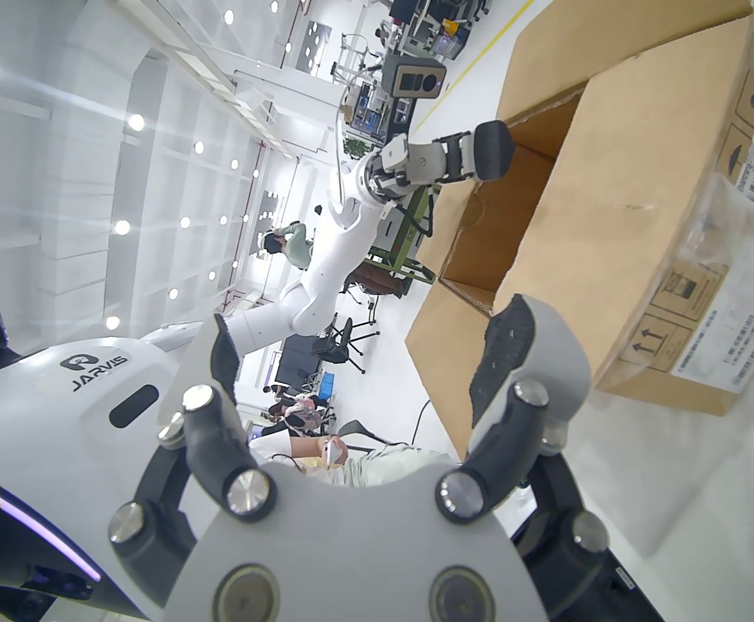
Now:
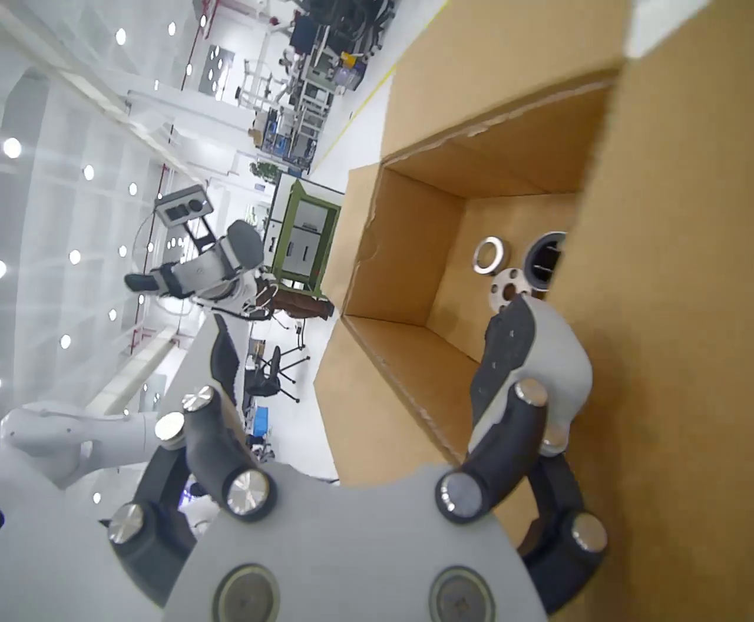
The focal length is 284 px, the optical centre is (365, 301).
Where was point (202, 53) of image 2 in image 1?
[301, 29]
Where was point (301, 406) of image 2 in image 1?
[367, 376]
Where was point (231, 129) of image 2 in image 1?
[324, 105]
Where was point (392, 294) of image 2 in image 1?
[491, 261]
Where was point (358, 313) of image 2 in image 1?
[456, 278]
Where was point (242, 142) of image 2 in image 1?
[333, 119]
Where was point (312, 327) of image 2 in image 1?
[385, 304]
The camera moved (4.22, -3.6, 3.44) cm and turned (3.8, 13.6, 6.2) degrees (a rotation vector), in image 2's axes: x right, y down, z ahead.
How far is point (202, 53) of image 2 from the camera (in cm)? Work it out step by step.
Same point in image 1: (301, 29)
Lens distortion: too large to triangulate
Depth ≈ 530.8 cm
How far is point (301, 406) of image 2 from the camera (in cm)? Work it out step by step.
Same point in image 1: (367, 376)
Lens distortion: small
With the camera's turn undone = (367, 376) rotated by (-3.8, -13.6, -6.2) degrees = (308, 402)
Parallax in x = 308 − 301 = 7 px, too small to triangulate
Depth ≈ 327.5 cm
